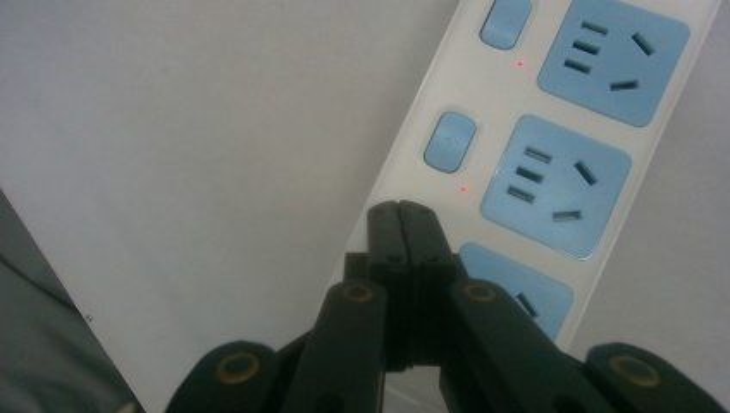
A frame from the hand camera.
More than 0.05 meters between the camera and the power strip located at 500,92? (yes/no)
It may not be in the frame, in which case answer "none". Yes
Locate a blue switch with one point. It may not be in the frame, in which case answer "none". 448,140
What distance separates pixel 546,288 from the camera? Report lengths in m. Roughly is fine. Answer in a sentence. Pixel 546,288 appears at a camera distance of 0.11 meters.
